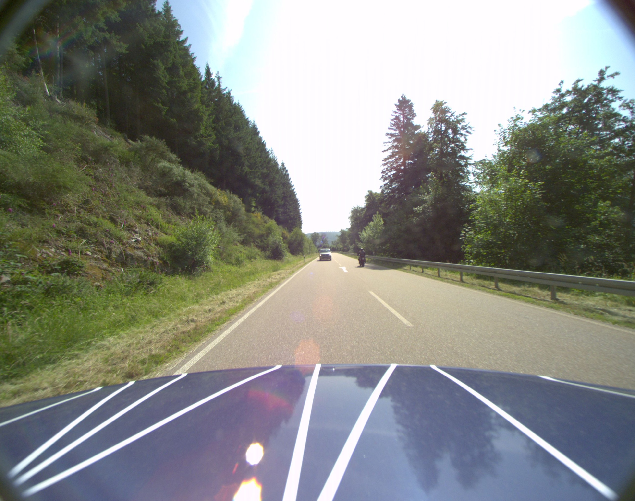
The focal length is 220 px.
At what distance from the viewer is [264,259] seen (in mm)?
25554

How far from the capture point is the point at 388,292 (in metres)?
8.52

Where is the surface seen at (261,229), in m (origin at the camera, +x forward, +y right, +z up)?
(32.49, -8.34, 3.38)

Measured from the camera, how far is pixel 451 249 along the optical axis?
24942 mm

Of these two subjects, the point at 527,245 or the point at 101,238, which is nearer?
the point at 101,238

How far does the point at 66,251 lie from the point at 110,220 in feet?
13.1

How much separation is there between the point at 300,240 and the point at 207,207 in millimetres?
26063

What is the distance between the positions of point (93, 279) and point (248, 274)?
7315mm

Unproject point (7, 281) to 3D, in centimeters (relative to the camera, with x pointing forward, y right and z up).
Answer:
(481, -670, -62)

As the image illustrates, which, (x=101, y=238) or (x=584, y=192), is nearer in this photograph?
(x=101, y=238)

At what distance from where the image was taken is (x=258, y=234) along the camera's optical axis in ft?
93.0

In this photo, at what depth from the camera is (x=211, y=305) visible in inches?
295

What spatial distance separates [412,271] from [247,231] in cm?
1963

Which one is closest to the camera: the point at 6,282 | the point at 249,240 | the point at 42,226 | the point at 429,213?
the point at 6,282

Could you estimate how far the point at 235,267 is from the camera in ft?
52.0

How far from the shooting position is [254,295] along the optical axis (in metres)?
8.29

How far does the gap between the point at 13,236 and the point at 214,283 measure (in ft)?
18.8

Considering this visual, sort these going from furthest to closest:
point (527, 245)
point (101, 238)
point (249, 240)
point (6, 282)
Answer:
point (249, 240)
point (527, 245)
point (101, 238)
point (6, 282)

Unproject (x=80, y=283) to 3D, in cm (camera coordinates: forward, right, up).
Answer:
(611, -652, -84)

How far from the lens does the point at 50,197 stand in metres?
8.12

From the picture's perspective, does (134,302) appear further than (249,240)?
No

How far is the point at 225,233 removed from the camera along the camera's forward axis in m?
19.6

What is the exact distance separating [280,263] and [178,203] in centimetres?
1075
